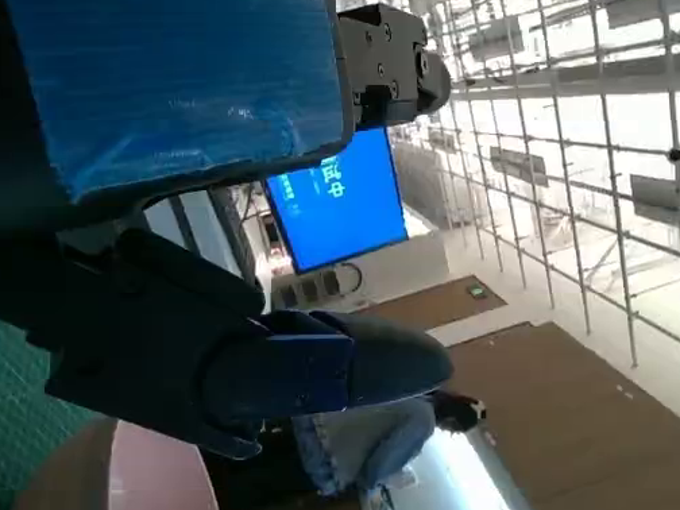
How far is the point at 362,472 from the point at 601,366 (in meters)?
1.58

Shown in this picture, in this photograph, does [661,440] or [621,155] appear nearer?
[661,440]

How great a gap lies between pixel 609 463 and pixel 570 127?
2197 millimetres

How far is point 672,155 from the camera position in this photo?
9.210 ft

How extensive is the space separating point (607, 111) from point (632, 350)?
1.50 metres

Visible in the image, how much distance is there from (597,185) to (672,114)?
0.88 metres

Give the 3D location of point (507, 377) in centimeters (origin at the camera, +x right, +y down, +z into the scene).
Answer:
(104.8, 76.1, 326.6)

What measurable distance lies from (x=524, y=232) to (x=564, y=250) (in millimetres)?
481

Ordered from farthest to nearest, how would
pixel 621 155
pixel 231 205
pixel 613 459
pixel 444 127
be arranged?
pixel 444 127 → pixel 621 155 → pixel 613 459 → pixel 231 205

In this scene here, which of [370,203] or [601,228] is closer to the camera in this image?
[370,203]

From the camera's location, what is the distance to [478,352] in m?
3.56

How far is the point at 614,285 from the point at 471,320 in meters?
1.03

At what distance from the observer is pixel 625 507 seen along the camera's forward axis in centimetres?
228.2

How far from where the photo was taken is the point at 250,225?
1.72 m

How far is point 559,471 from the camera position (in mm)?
2542

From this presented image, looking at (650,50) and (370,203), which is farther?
(650,50)

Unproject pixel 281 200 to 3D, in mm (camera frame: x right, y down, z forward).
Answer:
(-154, -144, 1402)

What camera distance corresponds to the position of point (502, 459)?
8.882ft

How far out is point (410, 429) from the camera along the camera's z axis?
2682 mm

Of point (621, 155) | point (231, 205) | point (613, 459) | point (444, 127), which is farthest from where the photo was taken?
point (444, 127)

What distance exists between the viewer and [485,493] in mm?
2753

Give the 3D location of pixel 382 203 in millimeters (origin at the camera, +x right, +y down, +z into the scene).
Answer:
(119, -145, 1471)

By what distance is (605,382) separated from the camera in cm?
301.1
